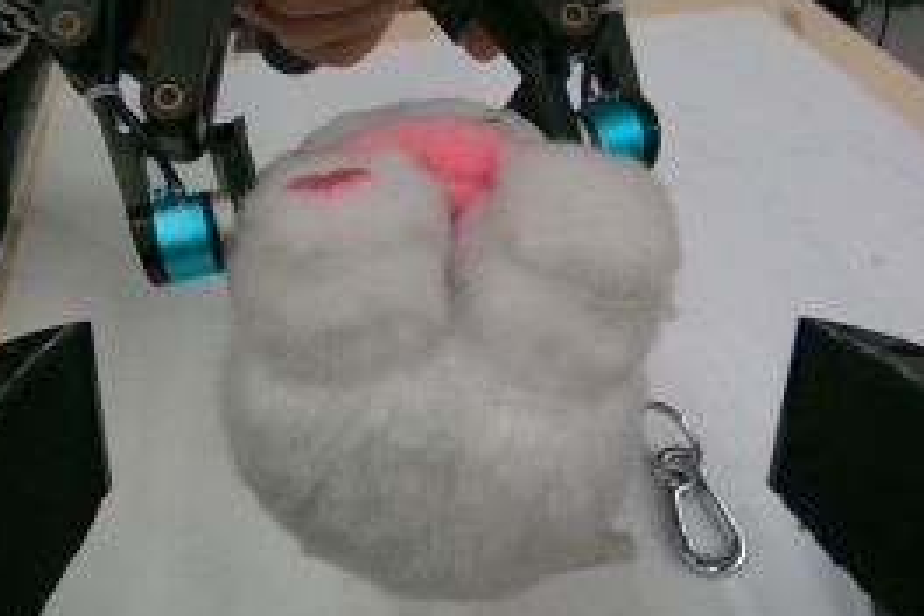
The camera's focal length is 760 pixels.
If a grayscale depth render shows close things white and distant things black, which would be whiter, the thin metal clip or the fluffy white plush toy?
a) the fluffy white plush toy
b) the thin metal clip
a
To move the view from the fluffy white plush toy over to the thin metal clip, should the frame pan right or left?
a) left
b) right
b
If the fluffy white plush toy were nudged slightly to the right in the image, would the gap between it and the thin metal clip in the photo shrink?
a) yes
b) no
a
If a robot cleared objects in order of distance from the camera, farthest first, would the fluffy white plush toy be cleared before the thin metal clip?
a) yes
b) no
b
